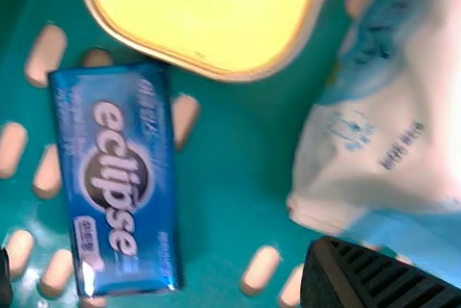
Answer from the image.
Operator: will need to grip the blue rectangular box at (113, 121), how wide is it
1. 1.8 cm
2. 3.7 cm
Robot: 2
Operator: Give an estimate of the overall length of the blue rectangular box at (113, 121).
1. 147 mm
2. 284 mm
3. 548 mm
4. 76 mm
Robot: 4
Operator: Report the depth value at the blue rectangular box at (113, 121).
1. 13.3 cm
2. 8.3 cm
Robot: 1
